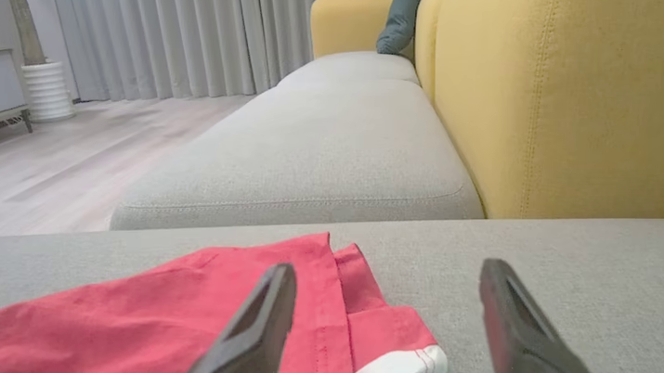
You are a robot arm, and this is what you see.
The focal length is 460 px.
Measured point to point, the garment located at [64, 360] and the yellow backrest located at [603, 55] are 557 millimetres apart.
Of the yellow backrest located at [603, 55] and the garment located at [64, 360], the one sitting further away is the yellow backrest.
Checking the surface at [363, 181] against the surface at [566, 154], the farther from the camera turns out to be the surface at [363, 181].
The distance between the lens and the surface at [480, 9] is 810 millimetres.
